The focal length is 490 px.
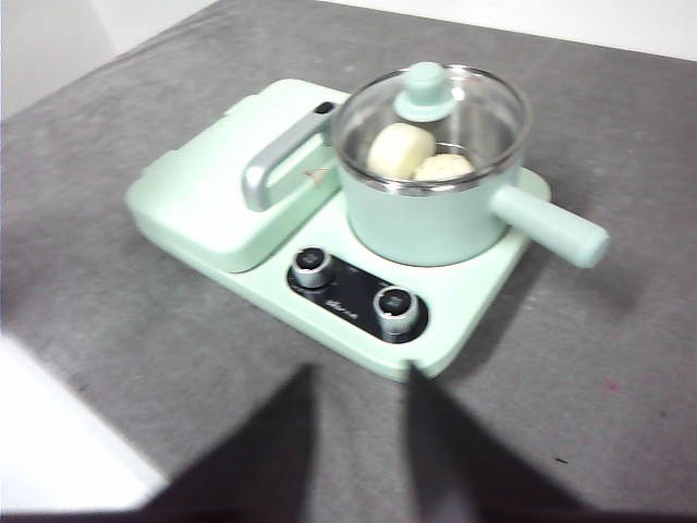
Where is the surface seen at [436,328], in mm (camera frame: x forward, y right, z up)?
(373, 60, -52)

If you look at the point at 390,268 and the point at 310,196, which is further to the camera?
the point at 310,196

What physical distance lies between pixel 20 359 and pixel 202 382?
0.629 feet

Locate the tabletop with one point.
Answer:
(131,120)

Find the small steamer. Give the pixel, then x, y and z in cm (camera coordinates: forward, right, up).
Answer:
[428, 214], at (36.9, 5.4, 3.5)

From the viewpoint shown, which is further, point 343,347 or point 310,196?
point 310,196

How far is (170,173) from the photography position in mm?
490

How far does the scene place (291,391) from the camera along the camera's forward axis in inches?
4.07

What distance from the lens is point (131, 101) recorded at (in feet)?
2.55

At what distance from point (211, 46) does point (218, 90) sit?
6.53 inches

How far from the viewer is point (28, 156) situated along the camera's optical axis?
2.320 ft

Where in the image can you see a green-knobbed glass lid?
(428, 100)

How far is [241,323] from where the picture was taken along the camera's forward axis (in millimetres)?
467

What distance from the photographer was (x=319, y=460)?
0.37 m

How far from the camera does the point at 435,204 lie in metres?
0.36

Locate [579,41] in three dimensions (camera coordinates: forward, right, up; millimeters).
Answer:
(736, 332, 326)

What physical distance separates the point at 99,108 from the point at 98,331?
453 mm

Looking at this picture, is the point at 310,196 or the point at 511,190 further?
the point at 310,196

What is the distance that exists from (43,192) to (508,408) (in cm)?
62.4

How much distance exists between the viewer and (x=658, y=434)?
357 millimetres
